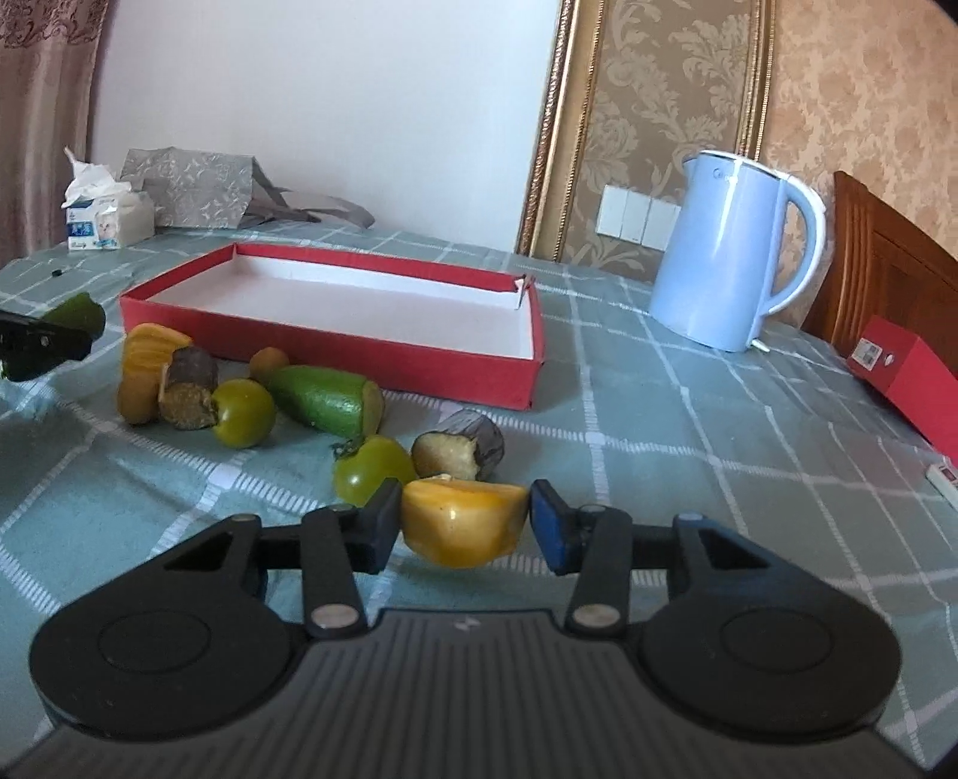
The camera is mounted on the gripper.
> Would the blue kettle be cut away before the middle if you cropped the photo bit by bit from its left side?
No.
> To keep a tool well away from the yellow chunk, on which side of the blue kettle should it wait, right or left in the image?
Right.
> Lowering the maximum range of a depth filter until one of the green cut fruit at column 327, row 399 or the blue kettle is dropped, which goes first?
The blue kettle.
> If the only one of the blue kettle and the green cut fruit at column 327, row 399 left unmoved is the one nearest the lens, is the green cut fruit at column 327, row 399 left unmoved?
Yes.
> If the yellow chunk and the grey-skinned stub were slid sideways until both sat on one line of sight from the camera, which would be hidden behind the other, the yellow chunk or the grey-skinned stub?
The grey-skinned stub.
